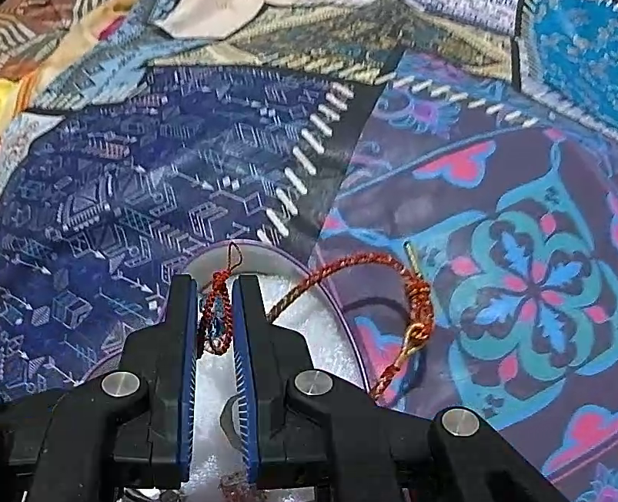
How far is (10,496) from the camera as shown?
0.06 m

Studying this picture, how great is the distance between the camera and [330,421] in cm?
7.7

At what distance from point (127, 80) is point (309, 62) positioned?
12.8 cm

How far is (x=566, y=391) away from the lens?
160 mm

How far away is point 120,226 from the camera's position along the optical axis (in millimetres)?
209

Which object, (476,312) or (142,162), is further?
(142,162)

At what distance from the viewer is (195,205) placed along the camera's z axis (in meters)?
0.21

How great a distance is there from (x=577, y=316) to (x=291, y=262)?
11.9 cm

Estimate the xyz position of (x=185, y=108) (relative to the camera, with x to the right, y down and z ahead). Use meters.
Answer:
(-0.064, -0.074, 0.235)

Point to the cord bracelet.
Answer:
(412, 312)

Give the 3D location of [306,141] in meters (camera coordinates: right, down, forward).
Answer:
(-0.001, -0.049, 0.211)

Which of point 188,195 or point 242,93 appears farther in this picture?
point 242,93

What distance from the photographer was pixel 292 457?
7.4 centimetres

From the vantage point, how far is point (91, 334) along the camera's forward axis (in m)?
0.19

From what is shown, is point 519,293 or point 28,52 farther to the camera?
point 28,52

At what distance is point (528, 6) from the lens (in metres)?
0.40

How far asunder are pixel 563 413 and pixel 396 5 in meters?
0.31

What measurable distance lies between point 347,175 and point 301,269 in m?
0.05
